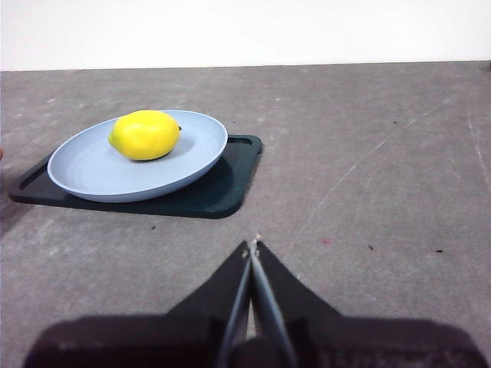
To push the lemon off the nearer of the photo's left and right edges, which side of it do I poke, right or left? Right.
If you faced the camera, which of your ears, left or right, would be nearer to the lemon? Right.
